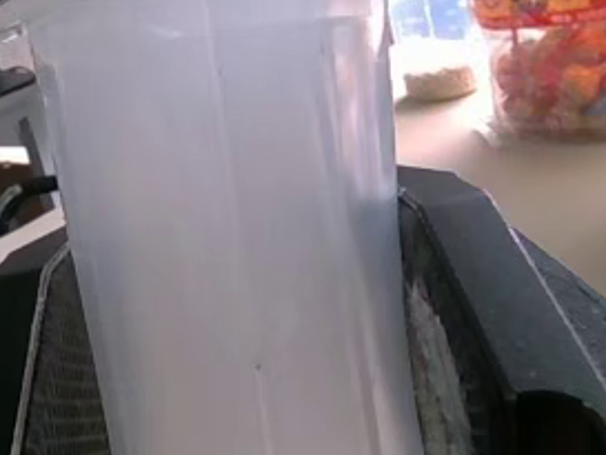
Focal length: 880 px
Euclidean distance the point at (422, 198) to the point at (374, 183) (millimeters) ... 6
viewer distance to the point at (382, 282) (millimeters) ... 85
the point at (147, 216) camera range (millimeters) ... 78
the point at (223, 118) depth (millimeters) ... 76
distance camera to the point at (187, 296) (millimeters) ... 79
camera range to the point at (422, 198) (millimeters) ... 87
